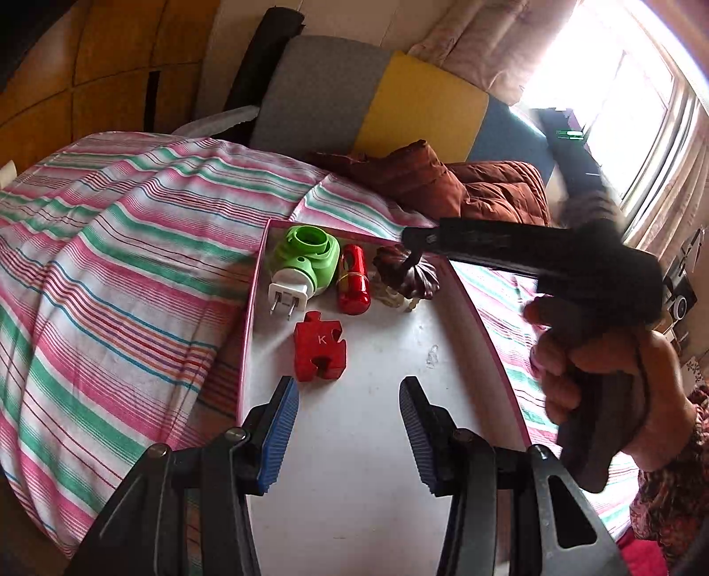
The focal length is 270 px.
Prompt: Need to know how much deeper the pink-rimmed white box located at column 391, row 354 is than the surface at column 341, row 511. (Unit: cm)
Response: 8.4 cm.

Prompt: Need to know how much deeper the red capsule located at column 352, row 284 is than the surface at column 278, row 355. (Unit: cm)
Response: 3.3 cm.

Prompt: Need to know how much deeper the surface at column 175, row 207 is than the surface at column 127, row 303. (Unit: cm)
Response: 8.6 cm.

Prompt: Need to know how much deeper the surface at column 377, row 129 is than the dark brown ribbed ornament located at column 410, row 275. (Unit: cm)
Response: 54.6 cm.

